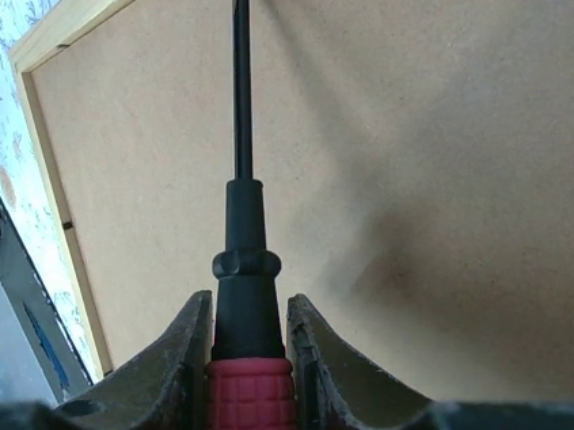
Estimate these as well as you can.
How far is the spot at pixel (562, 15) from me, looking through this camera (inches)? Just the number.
3.8
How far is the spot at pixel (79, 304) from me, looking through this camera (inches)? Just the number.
12.5
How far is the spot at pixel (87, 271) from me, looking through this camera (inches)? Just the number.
12.3
